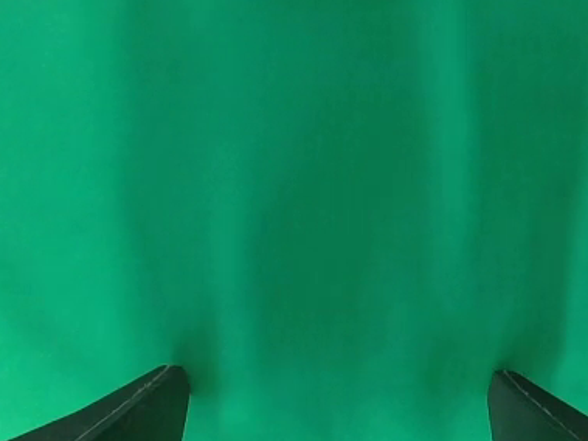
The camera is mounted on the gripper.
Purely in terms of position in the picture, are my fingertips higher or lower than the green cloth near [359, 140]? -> Lower.
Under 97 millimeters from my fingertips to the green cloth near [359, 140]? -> Yes.
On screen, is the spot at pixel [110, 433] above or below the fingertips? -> Below.
